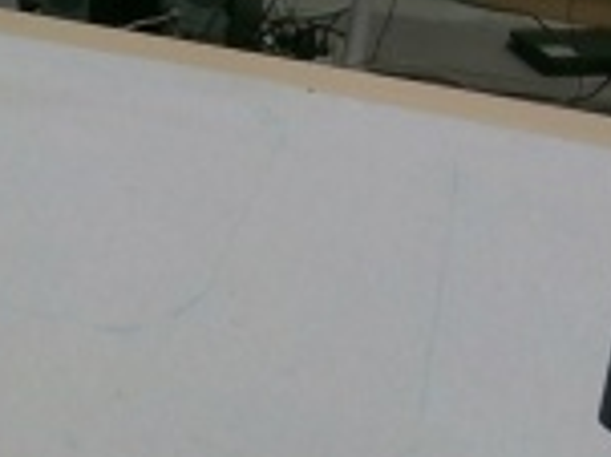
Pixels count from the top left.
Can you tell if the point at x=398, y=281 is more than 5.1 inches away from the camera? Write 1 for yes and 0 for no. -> 1
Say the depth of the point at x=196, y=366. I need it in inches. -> 10 inches
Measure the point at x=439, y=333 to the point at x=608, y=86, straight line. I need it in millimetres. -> 1983 millimetres
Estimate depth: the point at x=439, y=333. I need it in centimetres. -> 29 centimetres
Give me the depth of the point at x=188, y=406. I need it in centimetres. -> 24 centimetres
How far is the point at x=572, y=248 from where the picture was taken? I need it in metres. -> 0.34 metres
